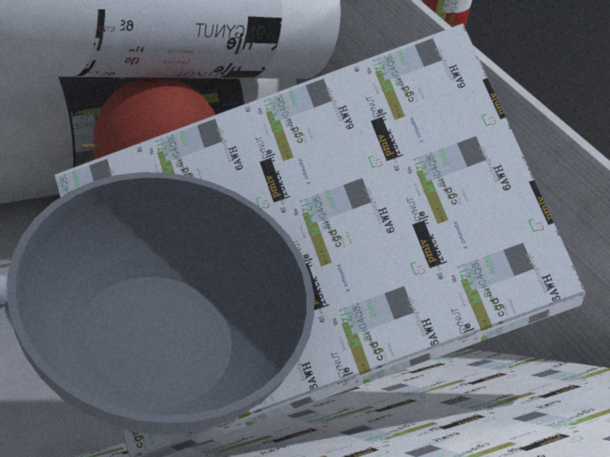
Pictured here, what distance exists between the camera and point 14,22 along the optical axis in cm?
51.8

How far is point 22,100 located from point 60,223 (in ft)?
0.769

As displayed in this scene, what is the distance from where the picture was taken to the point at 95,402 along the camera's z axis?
0.356 m

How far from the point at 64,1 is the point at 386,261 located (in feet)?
0.718

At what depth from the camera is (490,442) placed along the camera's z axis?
38.6cm

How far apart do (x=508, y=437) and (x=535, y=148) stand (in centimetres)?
19.0

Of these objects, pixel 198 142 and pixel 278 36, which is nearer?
pixel 198 142

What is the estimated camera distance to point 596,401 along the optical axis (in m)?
0.418

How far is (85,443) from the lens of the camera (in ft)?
1.736

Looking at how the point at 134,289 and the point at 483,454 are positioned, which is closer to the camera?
the point at 483,454

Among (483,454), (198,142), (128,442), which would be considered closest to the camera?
(483,454)

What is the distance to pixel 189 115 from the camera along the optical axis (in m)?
0.579

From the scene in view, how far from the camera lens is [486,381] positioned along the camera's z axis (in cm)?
48.4

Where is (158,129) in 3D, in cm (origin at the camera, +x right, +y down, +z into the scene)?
(-7.9, -5.4, 57.1)

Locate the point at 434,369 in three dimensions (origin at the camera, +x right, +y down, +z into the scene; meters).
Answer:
(0.065, 0.070, 0.529)

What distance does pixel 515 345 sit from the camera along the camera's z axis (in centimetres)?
57.6

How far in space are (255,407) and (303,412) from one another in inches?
2.61
